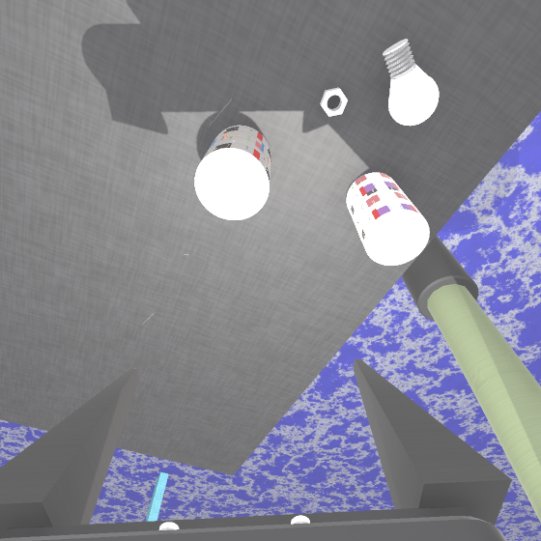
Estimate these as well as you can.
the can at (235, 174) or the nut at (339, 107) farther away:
the nut
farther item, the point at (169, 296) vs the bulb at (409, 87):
the point at (169, 296)
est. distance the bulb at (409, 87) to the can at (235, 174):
19.6 centimetres
